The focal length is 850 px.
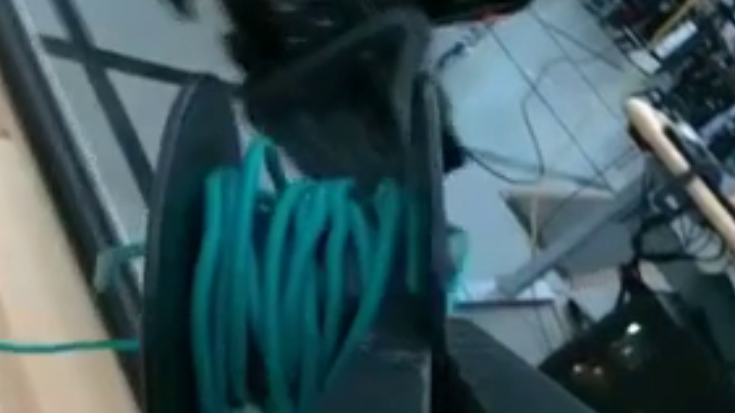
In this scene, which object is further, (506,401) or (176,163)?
(176,163)

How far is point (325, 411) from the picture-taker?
7.5 cm

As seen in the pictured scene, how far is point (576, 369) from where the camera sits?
7.859ft

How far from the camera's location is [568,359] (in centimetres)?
242.3

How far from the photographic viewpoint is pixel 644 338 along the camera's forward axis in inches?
89.28

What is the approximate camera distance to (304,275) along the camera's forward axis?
0.389 ft

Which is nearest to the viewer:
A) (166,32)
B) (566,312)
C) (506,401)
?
(506,401)

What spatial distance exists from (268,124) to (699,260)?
2273 millimetres

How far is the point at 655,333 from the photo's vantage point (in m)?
2.243

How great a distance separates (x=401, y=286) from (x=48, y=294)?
34.9 cm

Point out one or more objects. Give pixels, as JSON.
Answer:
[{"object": "teal cord", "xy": [283, 294]}]

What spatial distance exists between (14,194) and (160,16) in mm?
2033

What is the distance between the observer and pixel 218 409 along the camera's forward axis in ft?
0.400

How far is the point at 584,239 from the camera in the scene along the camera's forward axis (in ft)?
8.814

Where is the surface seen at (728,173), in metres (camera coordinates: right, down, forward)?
(0.958, -0.088, 2.257)

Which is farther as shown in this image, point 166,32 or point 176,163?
point 166,32

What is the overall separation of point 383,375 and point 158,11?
7.959 ft

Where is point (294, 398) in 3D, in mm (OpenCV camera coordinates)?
(-10, 27, 119)
